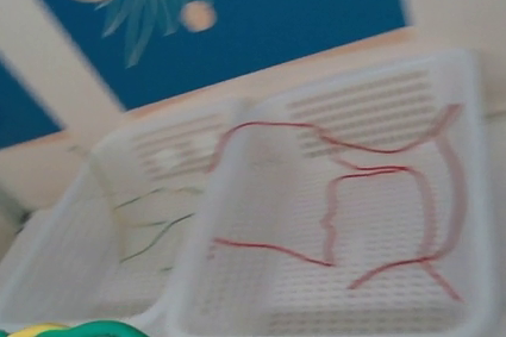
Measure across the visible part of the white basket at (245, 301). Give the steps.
Actual size: about 27.1 cm
Edges: (195, 220), (488, 198)
Apparent size = sqrt((488 - 195)^2 + (220 - 198)^2) = 294 px
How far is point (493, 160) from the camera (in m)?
0.503
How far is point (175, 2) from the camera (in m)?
0.542
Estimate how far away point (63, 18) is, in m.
0.590
